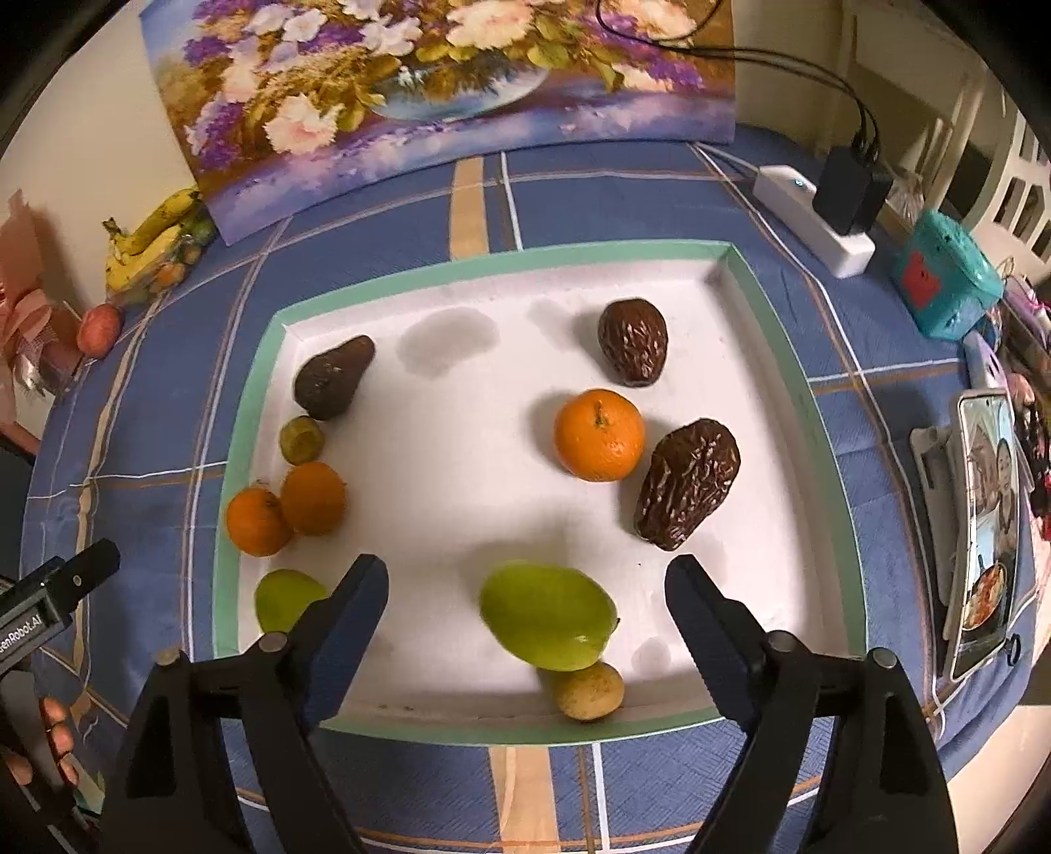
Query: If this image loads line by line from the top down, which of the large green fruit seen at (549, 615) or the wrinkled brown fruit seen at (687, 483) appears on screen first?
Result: The wrinkled brown fruit
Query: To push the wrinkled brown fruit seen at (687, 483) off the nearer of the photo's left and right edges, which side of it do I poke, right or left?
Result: Left
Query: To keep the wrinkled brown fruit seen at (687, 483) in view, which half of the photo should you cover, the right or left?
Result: Left
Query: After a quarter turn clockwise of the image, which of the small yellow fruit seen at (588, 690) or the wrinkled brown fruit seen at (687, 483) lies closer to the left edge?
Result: The small yellow fruit
